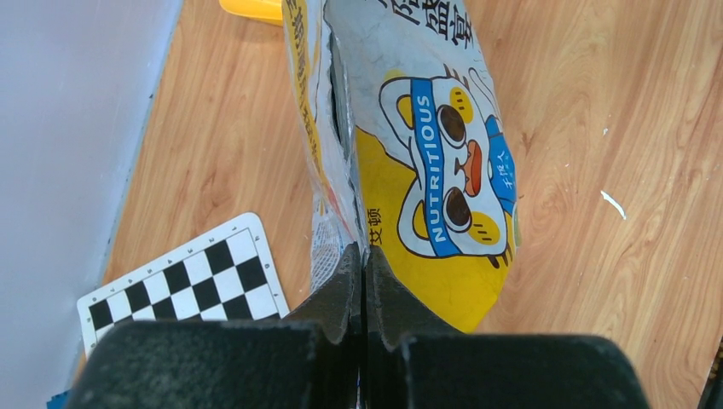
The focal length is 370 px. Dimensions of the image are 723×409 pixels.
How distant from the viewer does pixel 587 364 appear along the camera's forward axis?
1.27 inches

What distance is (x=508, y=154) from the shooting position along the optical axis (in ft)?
0.846

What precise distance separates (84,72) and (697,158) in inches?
26.77

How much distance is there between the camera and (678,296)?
0.330 m

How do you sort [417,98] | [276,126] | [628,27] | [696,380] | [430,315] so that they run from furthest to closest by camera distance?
1. [276,126]
2. [628,27]
3. [696,380]
4. [417,98]
5. [430,315]

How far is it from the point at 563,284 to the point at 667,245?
0.315 ft

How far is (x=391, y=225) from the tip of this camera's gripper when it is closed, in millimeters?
23

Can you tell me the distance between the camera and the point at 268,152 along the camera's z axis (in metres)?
0.466

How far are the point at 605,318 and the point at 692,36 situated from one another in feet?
0.902

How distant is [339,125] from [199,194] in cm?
41.8

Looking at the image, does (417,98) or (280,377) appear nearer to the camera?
(280,377)

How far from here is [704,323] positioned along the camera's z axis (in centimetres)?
32.2

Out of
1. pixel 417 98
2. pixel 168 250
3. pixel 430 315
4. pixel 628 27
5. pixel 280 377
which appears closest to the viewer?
pixel 280 377

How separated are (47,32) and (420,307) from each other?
1.788 ft

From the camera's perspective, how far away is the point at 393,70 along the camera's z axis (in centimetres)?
18.5

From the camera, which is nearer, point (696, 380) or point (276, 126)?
point (696, 380)

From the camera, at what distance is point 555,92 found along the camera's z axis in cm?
37.1

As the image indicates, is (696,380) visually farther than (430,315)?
Yes

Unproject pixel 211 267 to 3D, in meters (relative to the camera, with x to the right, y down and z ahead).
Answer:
(-0.206, 0.077, 0.480)

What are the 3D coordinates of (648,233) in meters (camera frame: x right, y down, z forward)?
(0.261, 0.023, 0.339)

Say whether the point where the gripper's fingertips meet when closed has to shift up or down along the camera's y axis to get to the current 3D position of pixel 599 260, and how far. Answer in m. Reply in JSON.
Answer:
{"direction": "down", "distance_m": 0.033}

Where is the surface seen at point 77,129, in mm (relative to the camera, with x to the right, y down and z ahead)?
(-376, -102, 470)

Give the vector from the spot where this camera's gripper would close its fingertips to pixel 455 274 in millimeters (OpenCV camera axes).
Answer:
(45, 16, 32)

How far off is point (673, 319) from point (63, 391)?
80.1cm

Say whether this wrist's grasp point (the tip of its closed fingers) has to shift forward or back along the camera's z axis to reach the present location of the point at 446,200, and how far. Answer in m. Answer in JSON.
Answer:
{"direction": "forward", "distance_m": 0.042}

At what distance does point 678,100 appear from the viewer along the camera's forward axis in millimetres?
338

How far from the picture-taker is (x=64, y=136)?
0.459 meters
